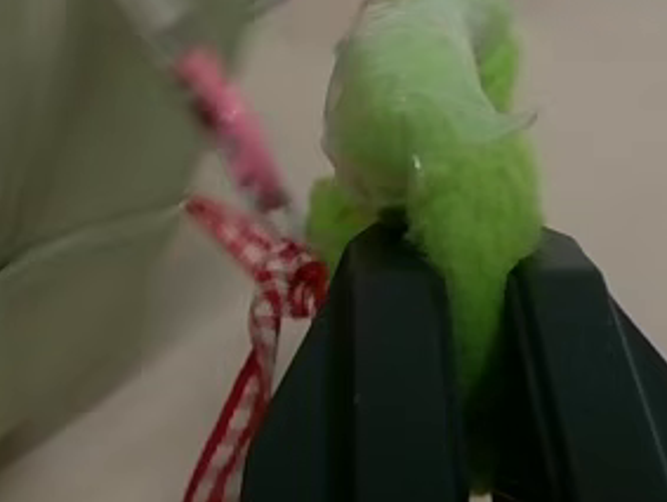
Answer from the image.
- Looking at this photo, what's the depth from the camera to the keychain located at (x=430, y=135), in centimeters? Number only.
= 8.2
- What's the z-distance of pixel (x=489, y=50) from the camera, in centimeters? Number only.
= 10.9
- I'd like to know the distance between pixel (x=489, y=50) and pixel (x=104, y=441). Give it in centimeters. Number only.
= 15.6
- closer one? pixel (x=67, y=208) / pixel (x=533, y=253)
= pixel (x=533, y=253)
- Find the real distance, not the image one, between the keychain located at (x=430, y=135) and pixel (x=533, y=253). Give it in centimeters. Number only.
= 1.4
